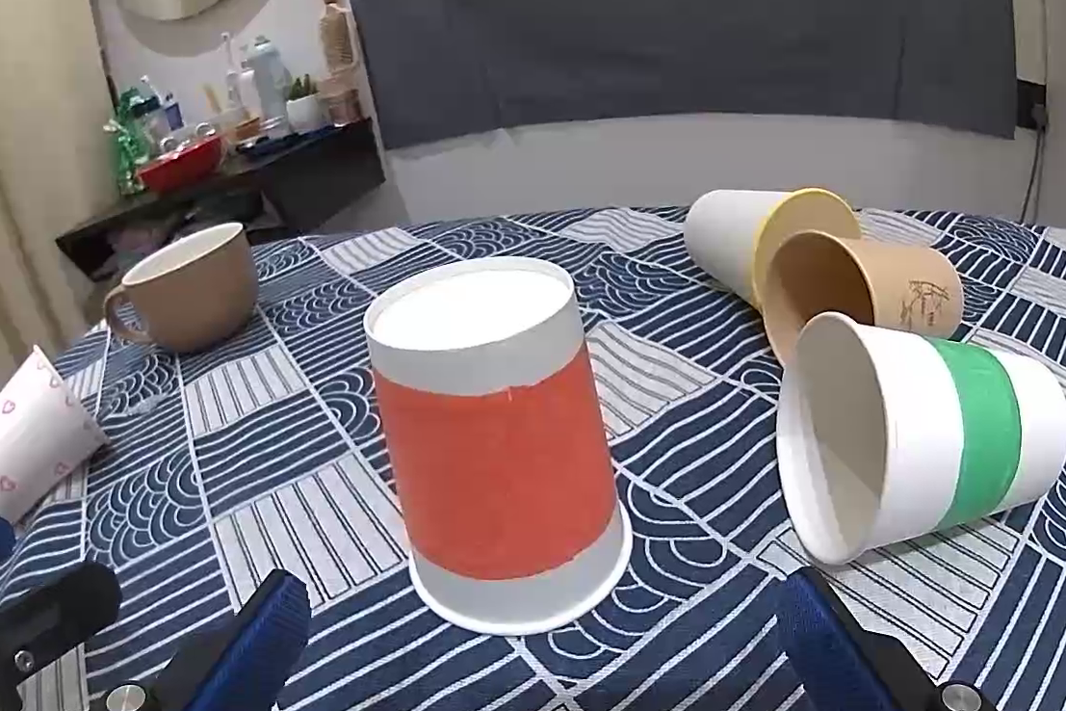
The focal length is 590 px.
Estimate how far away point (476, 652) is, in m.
0.164
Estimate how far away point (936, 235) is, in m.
0.374
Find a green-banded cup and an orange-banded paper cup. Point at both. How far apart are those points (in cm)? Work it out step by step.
Green-banded cup: at (923, 434), depth ≈ 12.8 cm
Orange-banded paper cup: at (500, 454), depth ≈ 13.8 cm
Offset in the image plane ≈ 10.7 cm
Depth offset = 13.8 - 12.8 = 1.0 cm
Distance = sqrt(offset in the image plane^2 + depth offset^2) = sqrt(10.7^2 + 1.0^2) = 10.7 cm
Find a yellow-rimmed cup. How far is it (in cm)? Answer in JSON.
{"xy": [760, 232], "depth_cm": 25.0}
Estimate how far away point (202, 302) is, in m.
0.351
